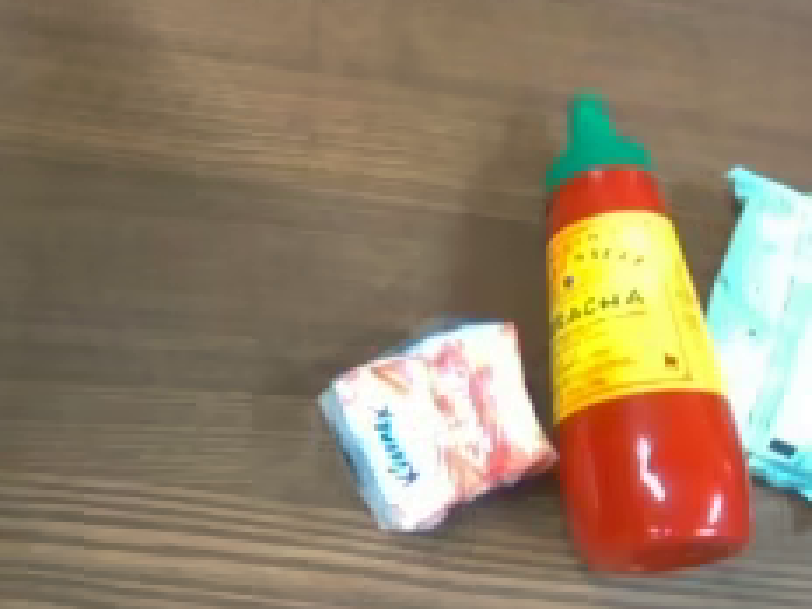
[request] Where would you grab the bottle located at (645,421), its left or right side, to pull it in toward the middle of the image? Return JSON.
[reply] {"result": "left"}
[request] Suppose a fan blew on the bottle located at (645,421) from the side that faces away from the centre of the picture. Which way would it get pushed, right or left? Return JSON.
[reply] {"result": "left"}
